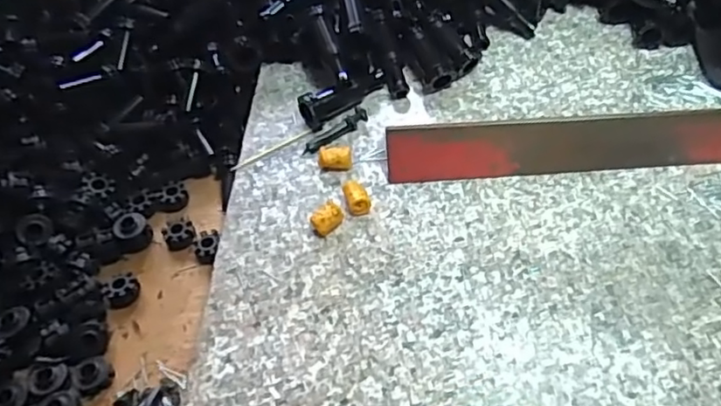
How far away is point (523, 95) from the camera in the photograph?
1.452 feet

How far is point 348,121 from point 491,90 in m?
0.113

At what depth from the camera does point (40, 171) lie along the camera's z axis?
42.1 centimetres

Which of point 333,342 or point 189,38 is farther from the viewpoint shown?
point 189,38

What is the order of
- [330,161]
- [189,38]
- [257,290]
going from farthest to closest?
[189,38]
[330,161]
[257,290]

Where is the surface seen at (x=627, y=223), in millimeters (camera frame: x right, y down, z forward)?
(171, 14, 370)

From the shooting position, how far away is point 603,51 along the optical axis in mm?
465

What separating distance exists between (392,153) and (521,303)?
0.127 meters

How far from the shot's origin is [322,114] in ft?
1.391

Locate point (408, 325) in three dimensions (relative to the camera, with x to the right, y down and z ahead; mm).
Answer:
(29, 68, 346)

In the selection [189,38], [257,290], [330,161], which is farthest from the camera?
[189,38]

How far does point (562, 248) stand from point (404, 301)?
103 millimetres

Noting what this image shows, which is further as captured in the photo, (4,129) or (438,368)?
(4,129)

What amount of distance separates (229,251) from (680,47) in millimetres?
380

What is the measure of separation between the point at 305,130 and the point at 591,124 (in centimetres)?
19.9

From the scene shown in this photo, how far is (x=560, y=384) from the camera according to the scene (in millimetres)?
318

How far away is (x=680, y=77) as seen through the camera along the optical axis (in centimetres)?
44.0

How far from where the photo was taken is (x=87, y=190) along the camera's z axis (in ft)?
1.396

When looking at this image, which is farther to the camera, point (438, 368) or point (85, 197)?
point (85, 197)

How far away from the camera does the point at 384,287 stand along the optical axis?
36.1cm

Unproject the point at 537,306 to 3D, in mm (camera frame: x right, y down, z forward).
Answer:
(103, 59, 345)

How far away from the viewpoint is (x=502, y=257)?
1.196ft

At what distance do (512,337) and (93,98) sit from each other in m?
0.316
